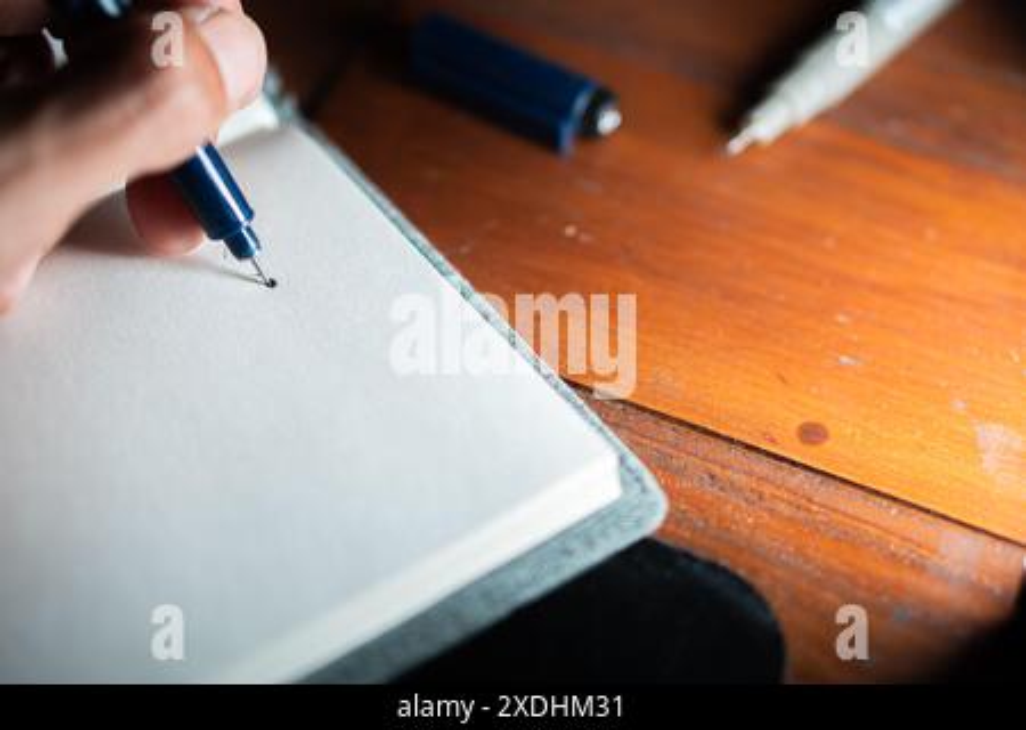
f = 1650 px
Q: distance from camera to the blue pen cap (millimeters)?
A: 434
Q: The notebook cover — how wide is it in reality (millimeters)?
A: 116
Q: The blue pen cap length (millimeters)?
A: 58
